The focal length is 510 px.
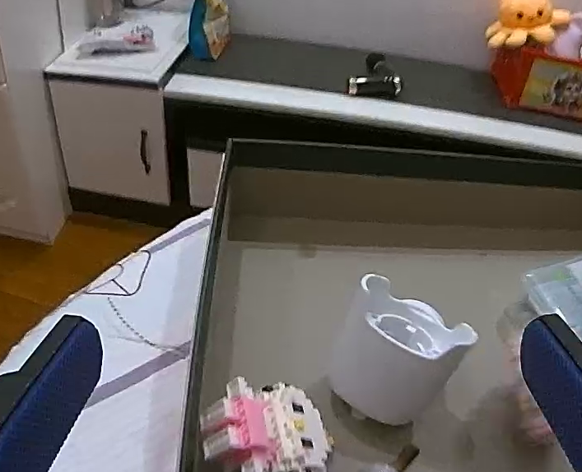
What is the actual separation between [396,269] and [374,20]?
1.13m

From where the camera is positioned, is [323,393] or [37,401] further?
[323,393]

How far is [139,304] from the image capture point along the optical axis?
0.26 meters

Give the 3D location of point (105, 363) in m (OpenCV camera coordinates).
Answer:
(-0.091, 0.065, 0.234)

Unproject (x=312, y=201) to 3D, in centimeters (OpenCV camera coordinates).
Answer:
(1.3, -2.1, 30.5)

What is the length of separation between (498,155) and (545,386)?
106.5cm

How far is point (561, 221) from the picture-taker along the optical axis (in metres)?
0.32

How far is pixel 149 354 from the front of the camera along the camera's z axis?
243 mm

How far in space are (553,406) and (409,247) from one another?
218 millimetres

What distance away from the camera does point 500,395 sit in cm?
23.4

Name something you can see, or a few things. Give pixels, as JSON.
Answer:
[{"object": "dark tray", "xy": [203, 356]}]

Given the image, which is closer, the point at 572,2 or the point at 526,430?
the point at 526,430

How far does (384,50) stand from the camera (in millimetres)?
1301

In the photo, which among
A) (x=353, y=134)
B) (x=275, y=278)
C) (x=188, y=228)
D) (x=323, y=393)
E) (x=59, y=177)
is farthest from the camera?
(x=59, y=177)

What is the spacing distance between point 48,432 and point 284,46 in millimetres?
1303

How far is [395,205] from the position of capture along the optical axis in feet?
1.01

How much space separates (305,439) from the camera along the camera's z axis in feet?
0.61

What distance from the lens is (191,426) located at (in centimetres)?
17.0
